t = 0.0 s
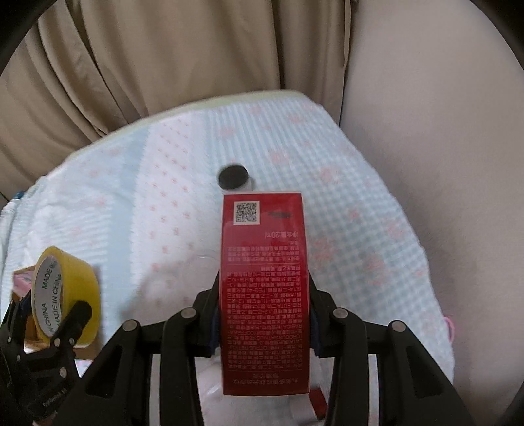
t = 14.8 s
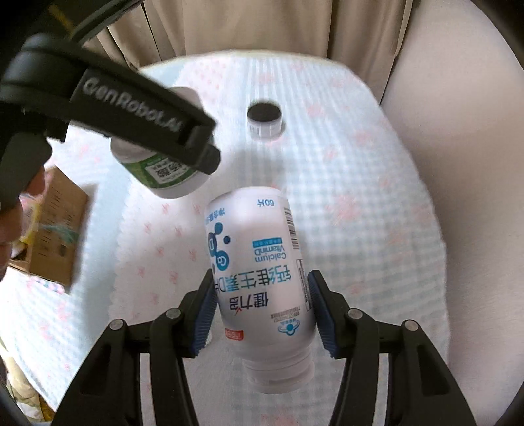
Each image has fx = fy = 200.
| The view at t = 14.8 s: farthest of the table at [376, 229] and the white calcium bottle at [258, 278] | table |
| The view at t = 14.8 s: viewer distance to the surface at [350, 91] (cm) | 37 |
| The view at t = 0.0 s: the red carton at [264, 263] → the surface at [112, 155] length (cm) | 62 |
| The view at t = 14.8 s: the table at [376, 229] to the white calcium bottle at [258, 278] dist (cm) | 21 |
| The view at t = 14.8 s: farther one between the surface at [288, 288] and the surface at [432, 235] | surface at [432, 235] |
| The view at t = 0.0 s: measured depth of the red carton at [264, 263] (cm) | 9 |
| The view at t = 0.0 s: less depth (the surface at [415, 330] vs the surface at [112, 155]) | surface at [415, 330] |
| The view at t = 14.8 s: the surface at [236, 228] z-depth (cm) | 9 |
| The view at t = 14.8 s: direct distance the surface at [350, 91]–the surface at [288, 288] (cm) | 48 |
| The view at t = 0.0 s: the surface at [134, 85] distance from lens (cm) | 50 |
